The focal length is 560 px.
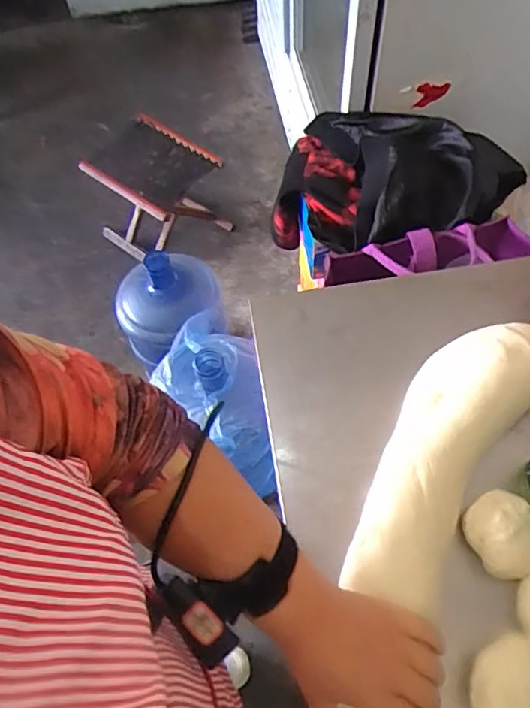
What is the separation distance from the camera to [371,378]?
615 millimetres

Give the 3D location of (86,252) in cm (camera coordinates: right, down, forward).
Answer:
(-53.1, -30.3, 167.2)

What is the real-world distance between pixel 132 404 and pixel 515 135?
3.879 ft

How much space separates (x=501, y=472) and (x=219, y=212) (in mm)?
1396

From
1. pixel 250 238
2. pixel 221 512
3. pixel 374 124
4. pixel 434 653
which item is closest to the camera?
pixel 221 512

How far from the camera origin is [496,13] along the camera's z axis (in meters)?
0.989

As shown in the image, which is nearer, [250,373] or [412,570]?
[412,570]

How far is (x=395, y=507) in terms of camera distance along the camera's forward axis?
49.5cm

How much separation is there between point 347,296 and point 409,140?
1.568 feet

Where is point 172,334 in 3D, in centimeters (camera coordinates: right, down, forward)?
(-19.4, -4.2, 117.4)

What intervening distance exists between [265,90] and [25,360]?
1.799 metres

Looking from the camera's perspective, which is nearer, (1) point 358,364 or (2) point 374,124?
(1) point 358,364

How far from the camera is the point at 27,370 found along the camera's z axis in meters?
0.306

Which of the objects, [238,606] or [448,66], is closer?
[238,606]

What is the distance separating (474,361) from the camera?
54.0 cm

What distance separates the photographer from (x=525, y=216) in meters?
1.069

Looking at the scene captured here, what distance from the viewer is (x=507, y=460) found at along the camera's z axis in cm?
57.1

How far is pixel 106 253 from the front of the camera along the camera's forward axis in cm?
167.2

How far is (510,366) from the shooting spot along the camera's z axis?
20.97 inches

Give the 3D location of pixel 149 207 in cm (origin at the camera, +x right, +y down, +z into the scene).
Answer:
(-28.7, -36.2, 139.0)

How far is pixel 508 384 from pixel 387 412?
122 millimetres

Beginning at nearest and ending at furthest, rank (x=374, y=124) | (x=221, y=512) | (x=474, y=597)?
(x=221, y=512) → (x=474, y=597) → (x=374, y=124)

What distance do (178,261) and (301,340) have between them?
654 millimetres
